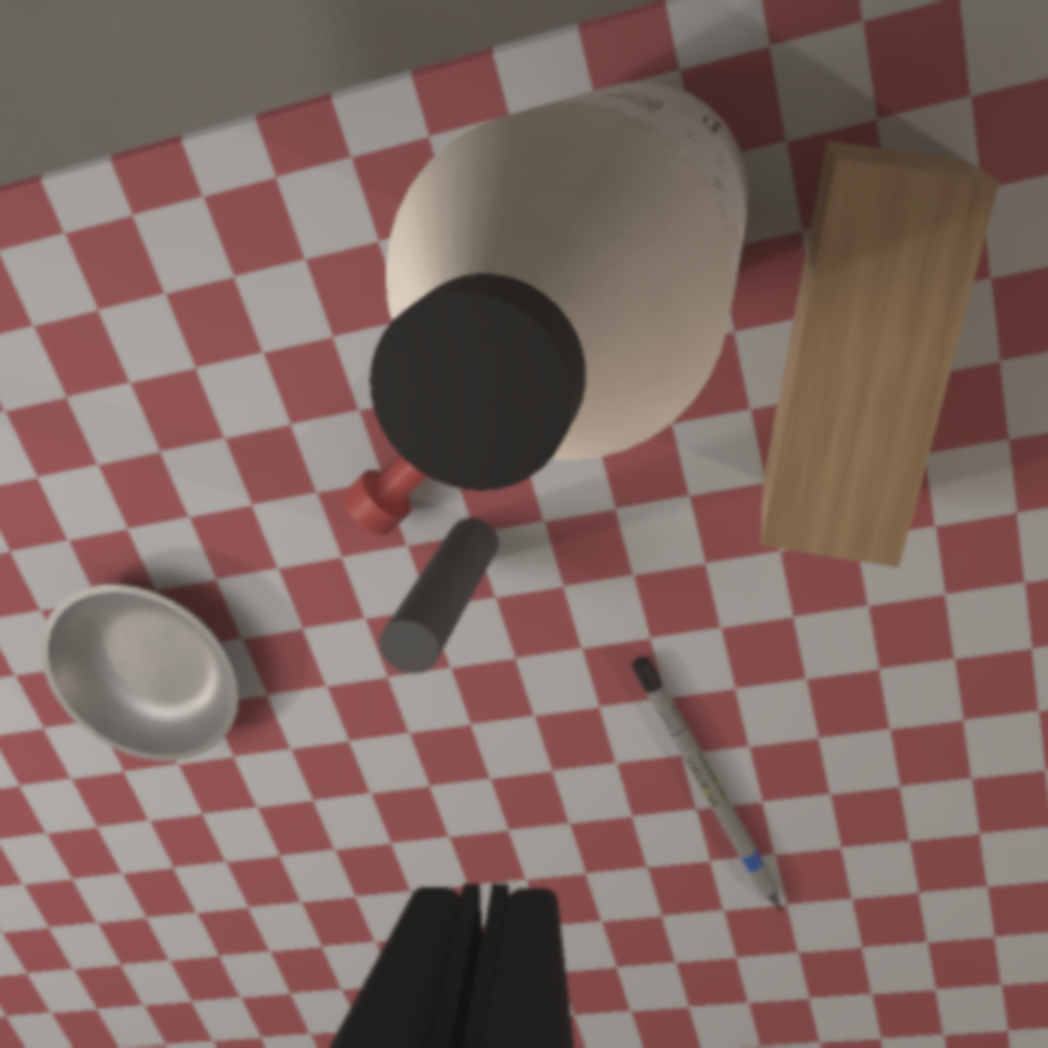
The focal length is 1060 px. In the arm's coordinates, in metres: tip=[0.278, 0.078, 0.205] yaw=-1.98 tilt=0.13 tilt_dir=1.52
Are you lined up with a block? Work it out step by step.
Block: pixel (872, 348)
Where the gripper would land: (655, 425)
Offset right in the image ≈ 0.052 m
Offset up in the image ≈ -0.008 m, after correcting for the viewing angle (in raw pixels, the point is above the landing spot)
Image right, in the arm's axes = (cos(yaw), sin(yaw)) = (cos(-1.98), sin(-1.98)) = (-0.398, -0.917)
Image up, in the arm's axes = (-sin(yaw), cos(yaw)) = (0.917, -0.398)
Move = offset right × image right + offset up × image up = 0.052 × (-0.398, -0.917) + (-0.008) × (0.917, -0.398) = (-0.028, -0.044) m
Goal = tip + move = (0.278, 0.078) + (-0.028, -0.044) = (0.250, 0.034) m
Length of the move = √((-0.028)² + (-0.044)²) = 0.052 m
Lined up (within 0.02 m)? 0.052 ≥ 0.02, so no
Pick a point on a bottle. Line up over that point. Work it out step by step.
Bottle: pixel (584, 243)
Where the gripper would land: (655, 425)
Offset right in the image ≈ -0.011 m
Offset up in the image ≈ 0.040 m
Image right, in the arm's axes = (cos(yaw), sin(yaw)) = (cos(-1.98), sin(-1.98)) = (-0.398, -0.917)
Image up, in the arm's axes = (-sin(yaw), cos(yaw)) = (0.917, -0.398)
Move = offset right × image right + offset up × image up = -0.011 × (-0.398, -0.917) + 0.040 × (0.917, -0.398) = (0.041, -0.006) m
Goal = tip + move = (0.278, 0.078) + (0.041, -0.006) = (0.319, 0.072) m
Length of the move = √(0.041² + (-0.006)²) = 0.041 m
Lined up already (within 0.02 m)? 0.041 ≥ 0.02, so no
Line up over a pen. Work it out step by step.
Pen: pixel (706, 778)
Where the gripper would land: (655, 425)
Offset right in the image ≈ 0.011 m
Offset up in the image ≈ -0.201 m
Image right, in the arm's axes = (cos(yaw), sin(yaw)) = (cos(-1.98), sin(-1.98)) = (-0.398, -0.917)
Image up, in the arm's axes = (-sin(yaw), cos(yaw)) = (0.917, -0.398)
Move = offset right × image right + offset up × image up = 0.011 × (-0.398, -0.917) + (-0.201) × (0.917, -0.398) = (-0.189, 0.070) m
Goal = tip + move = (0.278, 0.078) + (-0.189, 0.070) = (0.089, 0.148) m
Length of the move = √((-0.189)² + 0.070²) = 0.202 m
Lined up already (within 0.02 m)? 0.202 ≥ 0.02, so no
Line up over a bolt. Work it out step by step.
Bolt: pixel (383, 496)
Where the gripper would land: (655, 425)
Offset right in the image ≈ -0.112 m
Offset up in the image ≈ -0.081 m
Image right, in the arm's axes = (cos(yaw), sin(yaw)) = (cos(-1.98), sin(-1.98)) = (-0.398, -0.917)
Image up, in the arm's axes = (-sin(yaw), cos(yaw)) = (0.917, -0.398)
Move = offset right × image right + offset up × image up = -0.112 × (-0.398, -0.917) + (-0.081) × (0.917, -0.398) = (-0.030, 0.135) m
Goal = tip + move = (0.278, 0.078) + (-0.030, 0.135) = (0.248, 0.213) m
Length of the move = √((-0.030)² + 0.135²) = 0.138 m
Lined up already (within 0.02 m)? 0.138 ≥ 0.02, so no
